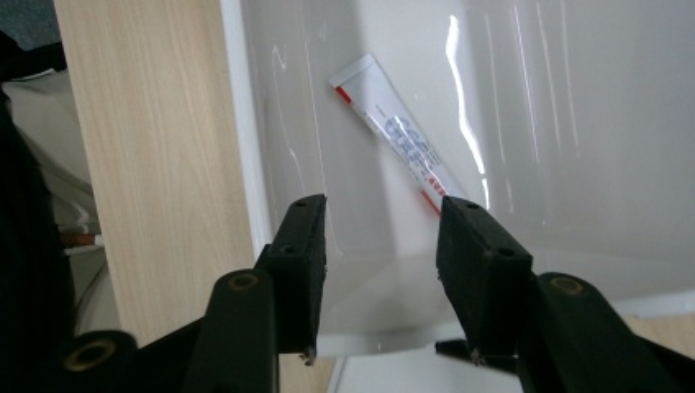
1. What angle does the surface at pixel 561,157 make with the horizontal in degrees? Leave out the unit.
1
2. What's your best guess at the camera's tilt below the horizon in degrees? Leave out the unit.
89
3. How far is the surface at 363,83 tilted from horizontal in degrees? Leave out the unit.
4
